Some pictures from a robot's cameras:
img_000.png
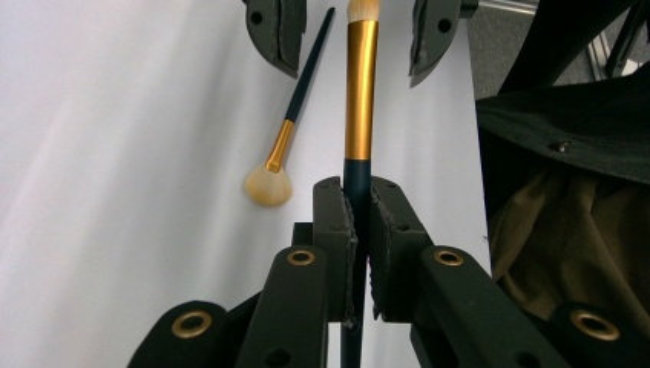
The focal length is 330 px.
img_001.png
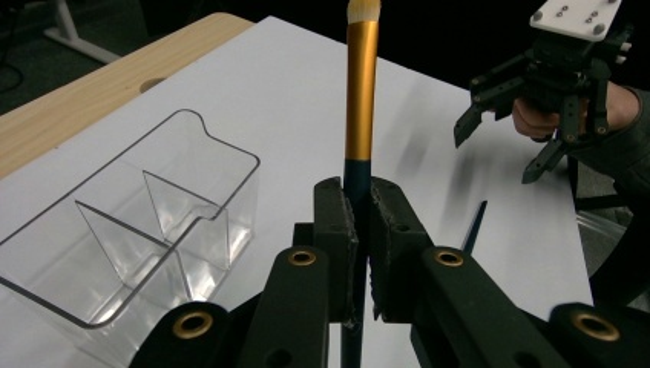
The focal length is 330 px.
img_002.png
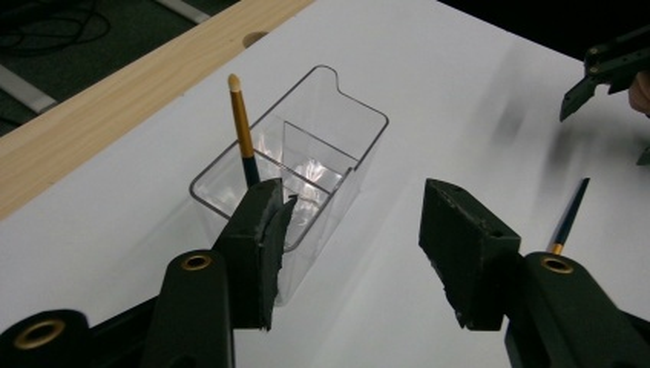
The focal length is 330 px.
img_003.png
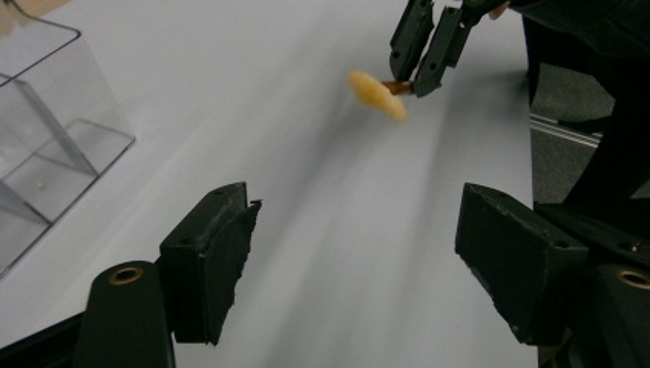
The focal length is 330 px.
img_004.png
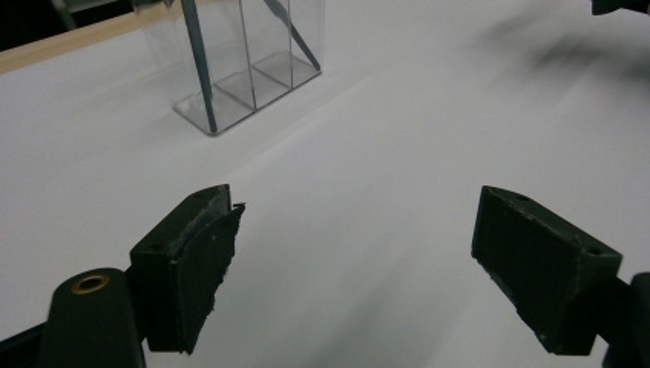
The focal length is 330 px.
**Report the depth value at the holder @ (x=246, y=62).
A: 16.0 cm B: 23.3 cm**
B: 23.3 cm

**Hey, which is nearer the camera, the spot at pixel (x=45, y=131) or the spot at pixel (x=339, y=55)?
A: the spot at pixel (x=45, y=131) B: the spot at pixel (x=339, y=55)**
A: the spot at pixel (x=45, y=131)

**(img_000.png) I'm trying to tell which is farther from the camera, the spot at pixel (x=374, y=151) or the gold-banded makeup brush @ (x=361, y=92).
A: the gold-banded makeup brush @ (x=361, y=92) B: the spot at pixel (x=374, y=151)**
B: the spot at pixel (x=374, y=151)

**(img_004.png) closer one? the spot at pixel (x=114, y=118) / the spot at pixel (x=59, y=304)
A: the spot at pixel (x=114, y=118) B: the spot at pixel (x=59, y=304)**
B: the spot at pixel (x=59, y=304)

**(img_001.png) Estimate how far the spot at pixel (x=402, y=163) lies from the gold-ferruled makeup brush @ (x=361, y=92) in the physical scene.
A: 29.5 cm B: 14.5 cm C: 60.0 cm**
A: 29.5 cm

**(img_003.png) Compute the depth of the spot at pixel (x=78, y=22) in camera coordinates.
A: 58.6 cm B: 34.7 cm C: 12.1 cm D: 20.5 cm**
B: 34.7 cm

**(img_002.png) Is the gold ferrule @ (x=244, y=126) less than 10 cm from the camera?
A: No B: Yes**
A: No

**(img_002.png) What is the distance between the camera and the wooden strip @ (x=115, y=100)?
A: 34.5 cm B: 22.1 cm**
A: 34.5 cm

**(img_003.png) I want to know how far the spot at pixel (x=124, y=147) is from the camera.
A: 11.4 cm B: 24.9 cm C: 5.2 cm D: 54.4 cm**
B: 24.9 cm

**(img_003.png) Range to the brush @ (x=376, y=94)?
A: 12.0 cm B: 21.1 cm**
A: 12.0 cm

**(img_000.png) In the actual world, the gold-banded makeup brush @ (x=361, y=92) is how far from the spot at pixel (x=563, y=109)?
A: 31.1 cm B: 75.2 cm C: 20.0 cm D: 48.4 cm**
A: 31.1 cm

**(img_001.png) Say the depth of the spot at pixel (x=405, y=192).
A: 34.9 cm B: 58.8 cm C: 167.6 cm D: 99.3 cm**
A: 34.9 cm

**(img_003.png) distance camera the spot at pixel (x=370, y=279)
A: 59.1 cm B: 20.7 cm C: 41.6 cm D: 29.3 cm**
B: 20.7 cm

